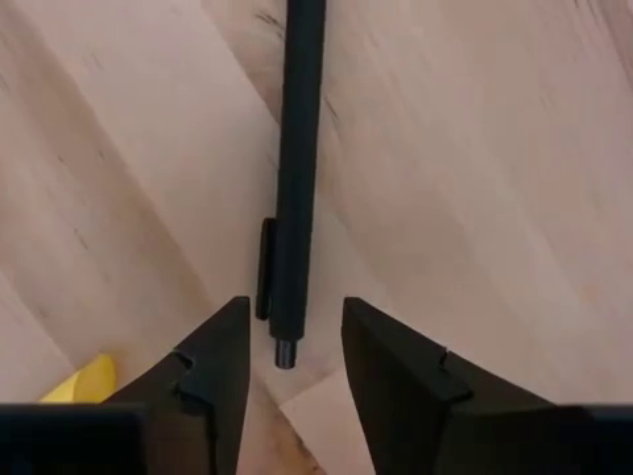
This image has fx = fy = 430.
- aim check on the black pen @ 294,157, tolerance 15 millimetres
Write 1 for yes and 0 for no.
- 0
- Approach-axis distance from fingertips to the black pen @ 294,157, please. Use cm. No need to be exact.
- The black pen @ 294,157: 2 centimetres.
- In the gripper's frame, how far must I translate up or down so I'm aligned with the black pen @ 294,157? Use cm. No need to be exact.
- Move 4 centimetres up.
